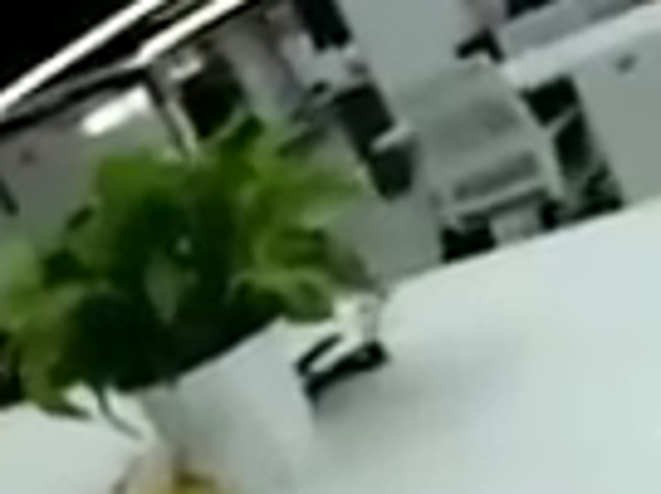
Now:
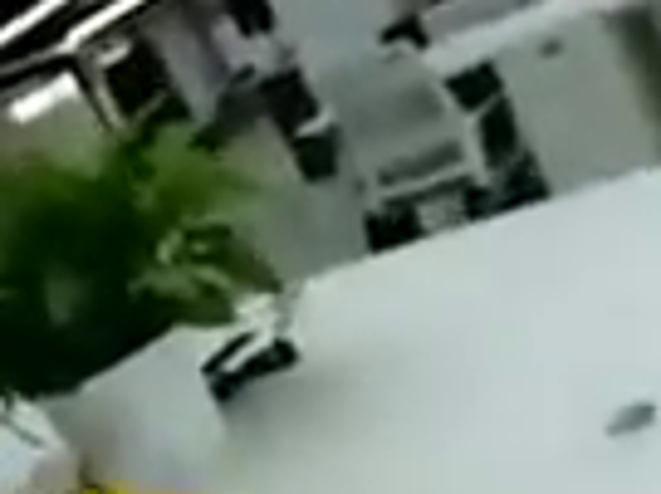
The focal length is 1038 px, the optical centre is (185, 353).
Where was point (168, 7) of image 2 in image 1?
[242, 21]
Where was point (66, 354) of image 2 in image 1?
[167, 347]
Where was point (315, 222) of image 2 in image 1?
[390, 235]
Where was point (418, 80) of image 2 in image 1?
[494, 93]
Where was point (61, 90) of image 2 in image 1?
[133, 104]
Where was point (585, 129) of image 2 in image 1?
[658, 142]
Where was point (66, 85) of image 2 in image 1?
[138, 99]
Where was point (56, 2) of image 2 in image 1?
[130, 15]
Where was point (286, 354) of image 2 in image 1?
[375, 355]
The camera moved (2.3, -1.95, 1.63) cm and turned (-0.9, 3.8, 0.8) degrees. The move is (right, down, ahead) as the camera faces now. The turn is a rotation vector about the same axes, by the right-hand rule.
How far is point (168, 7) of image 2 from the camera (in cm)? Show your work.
Same point in image 1: (242, 21)
Lens distortion: too large to triangulate
Depth: about 524.7 cm
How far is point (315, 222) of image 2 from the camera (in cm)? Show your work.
Same point in image 1: (390, 235)
Lens distortion: small
Corrected for the turn = (390, 235) rotated by (0.9, -3.8, -0.8) degrees = (318, 217)
Parallax in y = 217 - 222 = -5 px, too small to triangulate
Depth: about 506.9 cm
